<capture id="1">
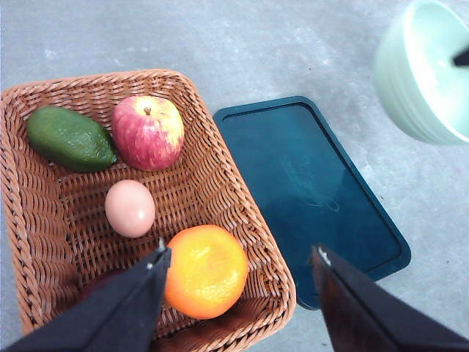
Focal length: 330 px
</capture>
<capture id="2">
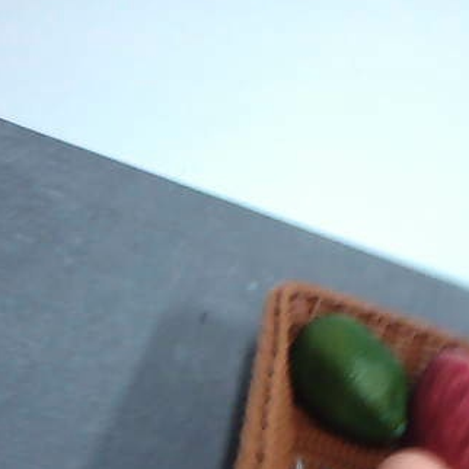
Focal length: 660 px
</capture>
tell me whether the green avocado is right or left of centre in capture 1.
left
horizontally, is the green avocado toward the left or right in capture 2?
right
